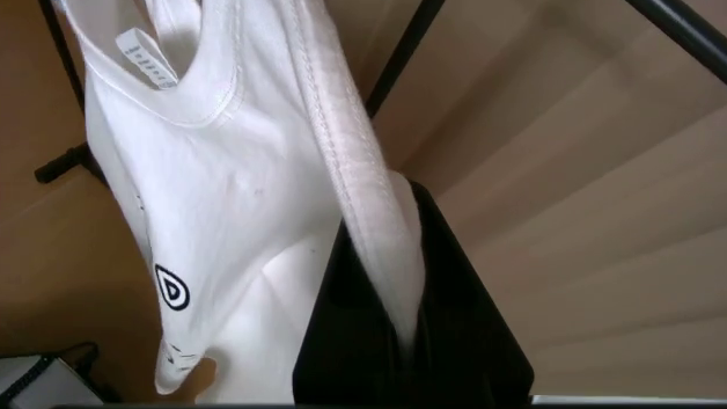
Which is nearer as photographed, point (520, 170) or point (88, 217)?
point (520, 170)

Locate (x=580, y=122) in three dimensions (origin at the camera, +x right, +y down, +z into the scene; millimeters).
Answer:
(353, -134, 607)

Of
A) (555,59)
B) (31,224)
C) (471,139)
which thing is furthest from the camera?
(31,224)

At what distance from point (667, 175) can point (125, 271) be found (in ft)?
4.186

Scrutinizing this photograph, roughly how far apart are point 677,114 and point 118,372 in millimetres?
1288

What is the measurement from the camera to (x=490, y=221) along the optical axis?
0.882 metres

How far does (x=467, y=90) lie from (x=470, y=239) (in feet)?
1.372

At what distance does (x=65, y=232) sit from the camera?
1.034 m

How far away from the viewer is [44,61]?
1.194 m

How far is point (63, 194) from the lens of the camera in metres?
1.072

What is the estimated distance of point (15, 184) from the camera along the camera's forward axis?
1.031m

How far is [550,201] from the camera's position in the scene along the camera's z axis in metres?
0.739

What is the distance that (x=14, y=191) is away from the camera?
1.023 meters

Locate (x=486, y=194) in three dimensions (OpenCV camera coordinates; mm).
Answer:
(272, -23, 827)

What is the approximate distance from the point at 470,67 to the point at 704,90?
320mm

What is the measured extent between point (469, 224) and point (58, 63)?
1.404 meters

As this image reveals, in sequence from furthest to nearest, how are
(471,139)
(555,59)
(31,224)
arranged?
(31,224) → (471,139) → (555,59)

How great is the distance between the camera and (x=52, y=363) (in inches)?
29.08

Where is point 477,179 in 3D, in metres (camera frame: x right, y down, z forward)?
(0.247, -0.055, 0.813)

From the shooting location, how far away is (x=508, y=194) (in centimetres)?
79.3

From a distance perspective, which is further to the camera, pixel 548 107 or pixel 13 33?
pixel 13 33

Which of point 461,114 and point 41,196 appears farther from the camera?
point 41,196

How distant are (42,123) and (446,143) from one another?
3.994 feet
